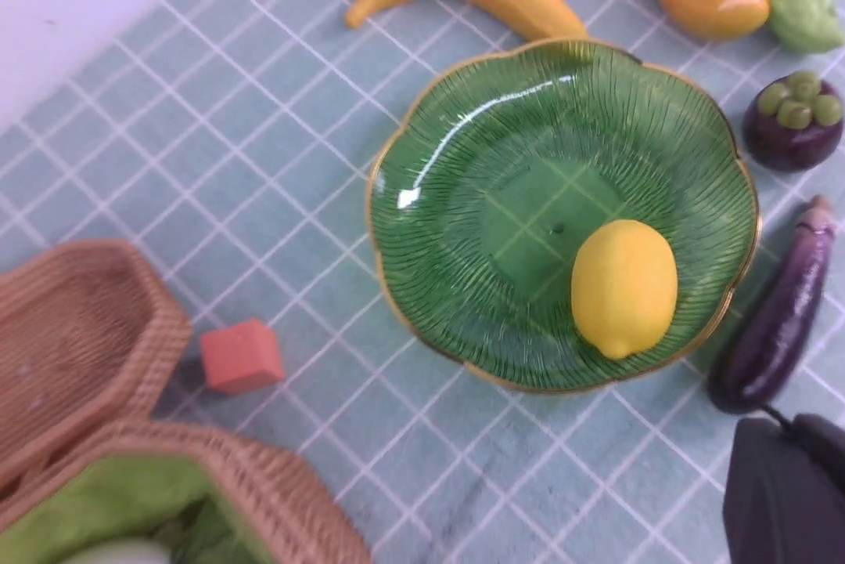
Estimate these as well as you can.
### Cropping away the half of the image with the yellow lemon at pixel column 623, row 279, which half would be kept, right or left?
left

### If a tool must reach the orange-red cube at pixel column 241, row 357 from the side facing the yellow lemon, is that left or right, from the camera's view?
right

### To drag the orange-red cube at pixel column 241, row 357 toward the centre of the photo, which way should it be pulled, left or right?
right

